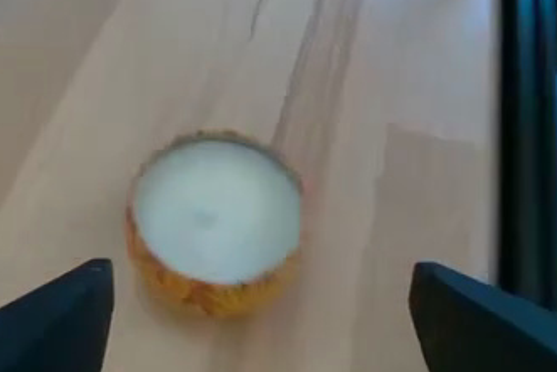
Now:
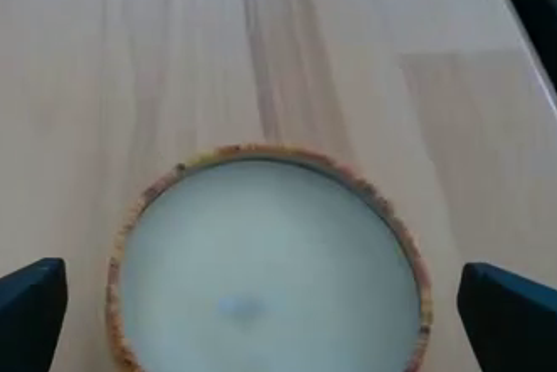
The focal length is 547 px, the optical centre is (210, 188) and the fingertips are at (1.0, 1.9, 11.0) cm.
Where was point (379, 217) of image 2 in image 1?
[299, 196]
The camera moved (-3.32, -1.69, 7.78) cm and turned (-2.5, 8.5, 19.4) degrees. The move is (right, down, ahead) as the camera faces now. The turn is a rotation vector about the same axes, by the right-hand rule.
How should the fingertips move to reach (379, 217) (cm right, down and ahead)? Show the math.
Same point in image 1: (299, 196)
Lens distortion: small
With the camera's turn undone = (299, 196) rotated by (2.5, -8.5, -19.4) degrees = (212, 156)
Parallax in x = 212 - 379 = -167 px
Pixels from centre = 212 - 210 = 2 px
Depth = (focal length × move right - pixels from centre × move ahead) / parallax = (547 × (-3.32) - 2 × 7.78) / (-167) = (-1816.04 - 15.56) / (-167) = -1831.6 / (-167) = 11.0 cm
Right of the camera = (x - centre x) × depth / focal length = (379 - 210) × 11.0 / 547 = 3.4 cm
Down from the camera = (y - centre y) × depth / focal length = (217 - 188) × 11.0 / 547 = 0.6 cm
From the fingertips = (right, down, depth) - fingertips = (3.4, 0.6, 11.0) - (1.0, 1.9, 11.0) = (2.4, -1.3, 0.0) cm
Between the fingers? maybe
